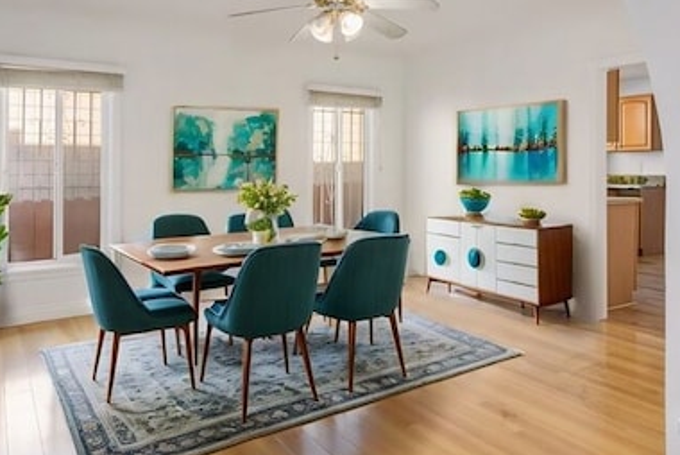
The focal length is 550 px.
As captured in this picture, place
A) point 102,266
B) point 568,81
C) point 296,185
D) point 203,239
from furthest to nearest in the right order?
point 296,185
point 568,81
point 203,239
point 102,266

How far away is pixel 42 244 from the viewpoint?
448 cm

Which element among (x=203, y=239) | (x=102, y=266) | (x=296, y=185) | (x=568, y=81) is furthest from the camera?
(x=296, y=185)

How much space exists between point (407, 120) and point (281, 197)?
10.4ft

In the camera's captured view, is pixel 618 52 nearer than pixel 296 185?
Yes

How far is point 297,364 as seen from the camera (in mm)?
3546

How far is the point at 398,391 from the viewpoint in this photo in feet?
10.4

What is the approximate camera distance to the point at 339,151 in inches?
236

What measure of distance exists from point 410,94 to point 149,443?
4.74m

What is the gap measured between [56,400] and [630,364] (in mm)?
3445

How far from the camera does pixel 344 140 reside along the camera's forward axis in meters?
6.03

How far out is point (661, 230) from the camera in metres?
7.60

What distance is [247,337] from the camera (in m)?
2.76

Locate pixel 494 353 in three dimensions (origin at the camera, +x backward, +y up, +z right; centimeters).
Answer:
(-378, -83, 102)

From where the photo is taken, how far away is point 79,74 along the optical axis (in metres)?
4.29

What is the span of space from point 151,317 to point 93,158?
91.8 inches

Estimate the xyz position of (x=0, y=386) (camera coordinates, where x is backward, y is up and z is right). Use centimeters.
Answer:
(-313, -90, -195)

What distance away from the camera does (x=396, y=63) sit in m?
6.17

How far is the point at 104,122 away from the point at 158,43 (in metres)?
0.84

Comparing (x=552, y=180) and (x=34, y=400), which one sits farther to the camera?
(x=552, y=180)

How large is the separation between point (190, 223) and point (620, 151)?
6.29 meters

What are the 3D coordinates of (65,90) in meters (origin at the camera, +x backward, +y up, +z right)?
(-4.35, 1.14, -2.29)

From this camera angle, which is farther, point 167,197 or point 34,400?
point 167,197
